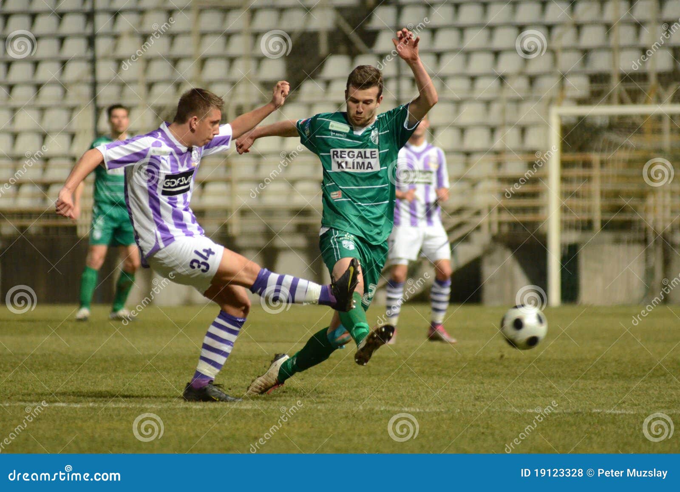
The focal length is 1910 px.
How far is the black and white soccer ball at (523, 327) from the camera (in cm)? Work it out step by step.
Edge pixels: (500, 327), (547, 327)
True size ~ 31.2 cm
Size in pixels = 547 - 500 = 47 px
Depth = focal length * true size / size in pixels = 1910 * 31.2 / 47 = 1267.9 cm
